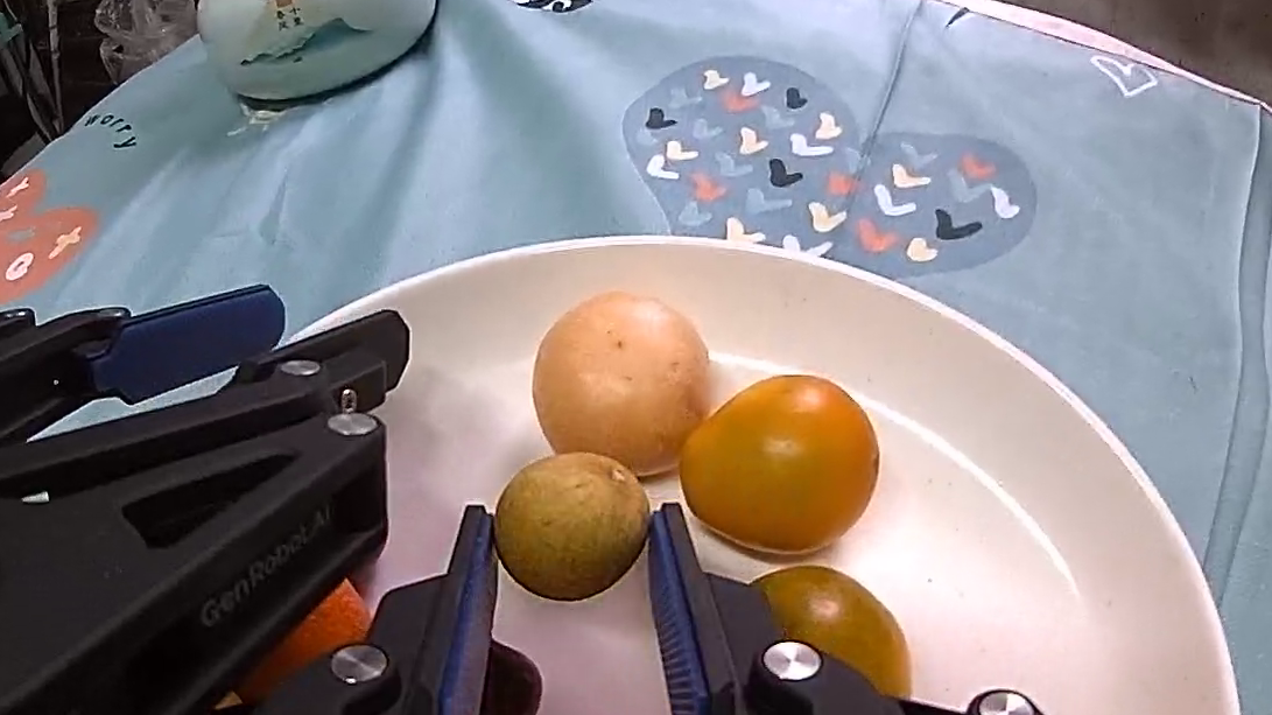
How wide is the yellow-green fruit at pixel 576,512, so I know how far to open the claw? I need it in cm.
2.4 cm

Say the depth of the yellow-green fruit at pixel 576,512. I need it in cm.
11.0 cm

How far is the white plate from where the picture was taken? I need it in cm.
13.7 cm

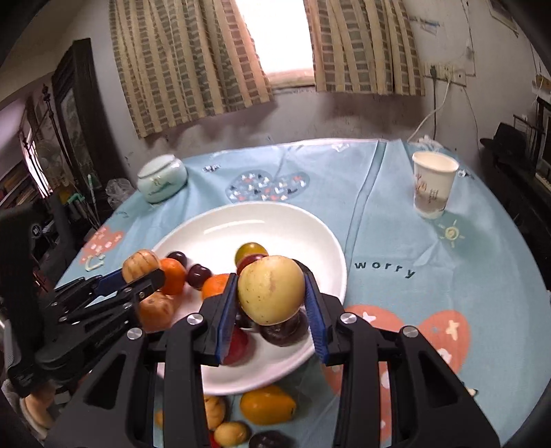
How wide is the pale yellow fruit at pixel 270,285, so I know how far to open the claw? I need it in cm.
3.3 cm

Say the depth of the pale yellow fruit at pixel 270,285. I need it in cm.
9.6 cm

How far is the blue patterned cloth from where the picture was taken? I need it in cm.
28.7 cm

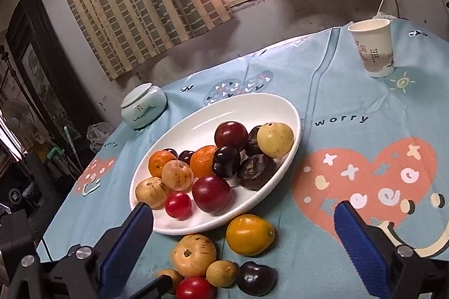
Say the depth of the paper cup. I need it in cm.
27.2 cm

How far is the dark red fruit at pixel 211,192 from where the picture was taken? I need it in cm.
22.3 cm

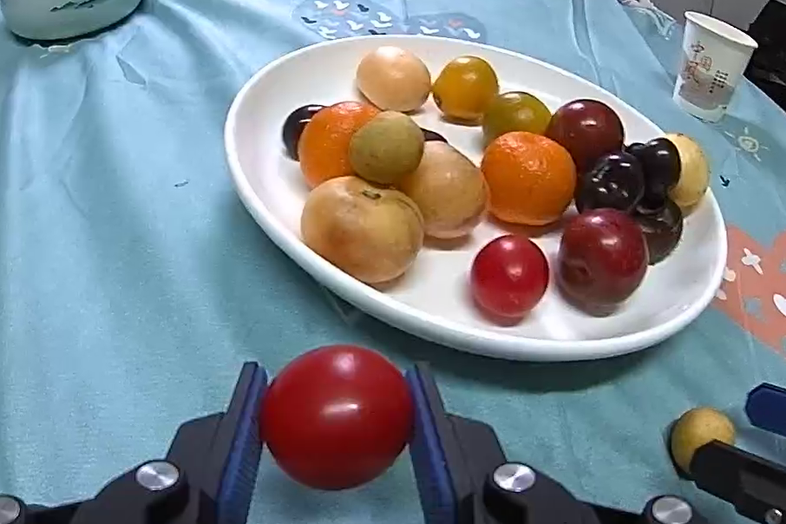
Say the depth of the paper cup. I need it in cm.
34.7 cm

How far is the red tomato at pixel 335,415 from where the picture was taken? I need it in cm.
9.9 cm

